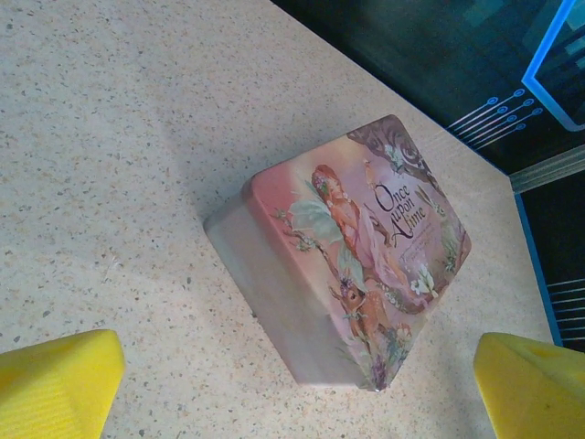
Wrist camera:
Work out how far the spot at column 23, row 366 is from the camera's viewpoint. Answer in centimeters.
7.0cm or so.
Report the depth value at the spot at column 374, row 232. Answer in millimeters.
Approximately 306mm.
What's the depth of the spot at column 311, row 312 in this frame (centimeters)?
Approximately 25.2cm.
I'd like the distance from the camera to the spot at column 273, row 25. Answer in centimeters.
The camera is 47.2cm from the spot at column 273, row 25.
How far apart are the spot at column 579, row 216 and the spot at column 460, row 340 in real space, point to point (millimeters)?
Roughly 500mm.
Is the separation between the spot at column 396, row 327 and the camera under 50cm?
yes
